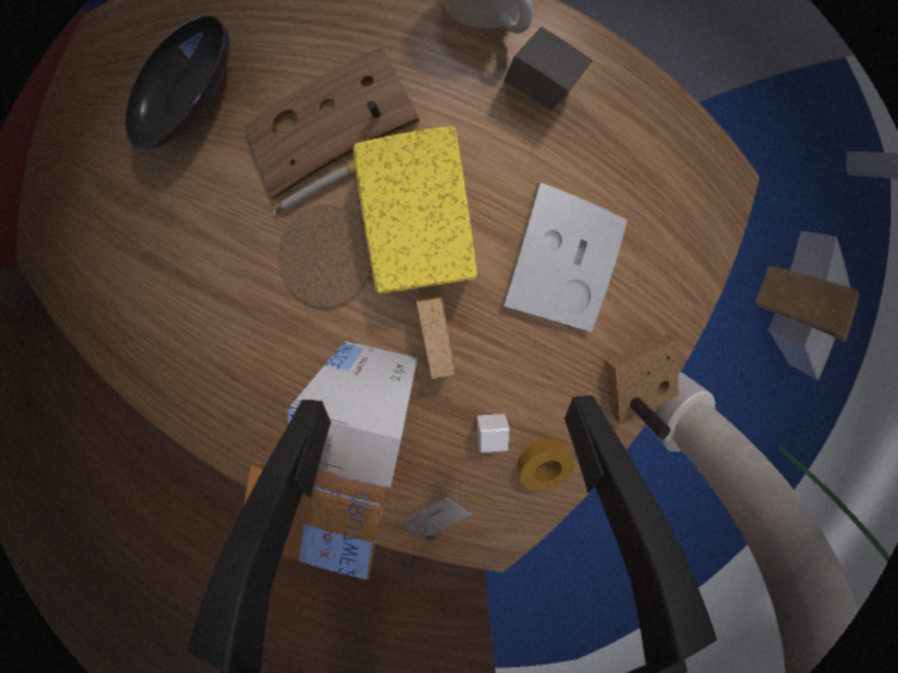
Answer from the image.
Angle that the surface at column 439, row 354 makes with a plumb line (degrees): 90
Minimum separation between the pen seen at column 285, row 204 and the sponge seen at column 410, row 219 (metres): 0.005
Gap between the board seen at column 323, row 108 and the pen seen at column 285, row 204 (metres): 0.008
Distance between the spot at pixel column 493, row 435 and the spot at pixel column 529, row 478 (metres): 0.084
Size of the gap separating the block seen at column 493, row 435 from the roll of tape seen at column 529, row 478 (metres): 0.034
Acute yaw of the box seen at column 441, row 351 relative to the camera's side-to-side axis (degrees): 81
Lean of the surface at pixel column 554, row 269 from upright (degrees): 90
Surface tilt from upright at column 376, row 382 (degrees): 0
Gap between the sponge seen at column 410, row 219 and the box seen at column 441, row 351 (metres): 0.011
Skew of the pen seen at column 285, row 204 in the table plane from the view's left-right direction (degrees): 21
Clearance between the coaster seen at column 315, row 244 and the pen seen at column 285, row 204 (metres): 0.009
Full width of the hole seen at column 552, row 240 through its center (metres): 0.017
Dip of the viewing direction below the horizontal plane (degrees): 72
